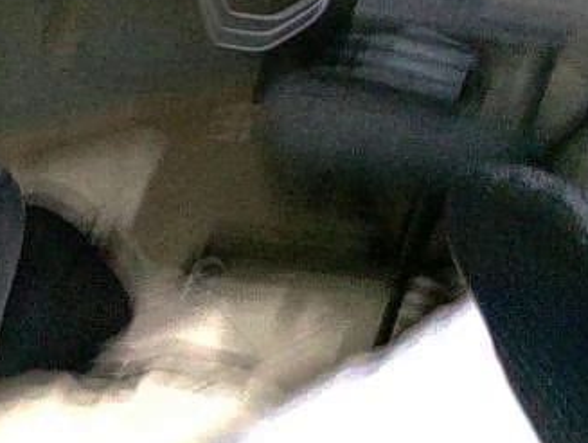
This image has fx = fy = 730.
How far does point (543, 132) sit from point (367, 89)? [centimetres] 21.6 centimetres
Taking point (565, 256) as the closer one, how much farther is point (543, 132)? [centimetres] 84.2 centimetres
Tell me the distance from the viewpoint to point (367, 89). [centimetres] 94.6 centimetres
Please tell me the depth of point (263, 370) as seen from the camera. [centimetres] 107.5 centimetres
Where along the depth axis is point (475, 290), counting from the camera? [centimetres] 10.3 centimetres
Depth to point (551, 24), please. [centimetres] 90.0 centimetres
